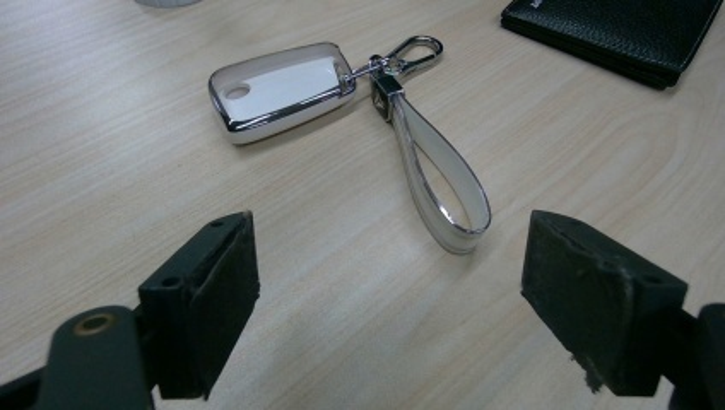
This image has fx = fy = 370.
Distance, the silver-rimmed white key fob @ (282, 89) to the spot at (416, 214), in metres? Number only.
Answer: 0.083
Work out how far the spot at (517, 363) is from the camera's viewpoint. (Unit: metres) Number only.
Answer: 0.120
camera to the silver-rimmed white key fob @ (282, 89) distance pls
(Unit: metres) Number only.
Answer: 0.169
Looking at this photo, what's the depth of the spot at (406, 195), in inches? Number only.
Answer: 6.1
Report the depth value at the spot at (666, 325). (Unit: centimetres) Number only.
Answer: 6.1
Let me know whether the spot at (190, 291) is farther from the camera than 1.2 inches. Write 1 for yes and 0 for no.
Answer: 1
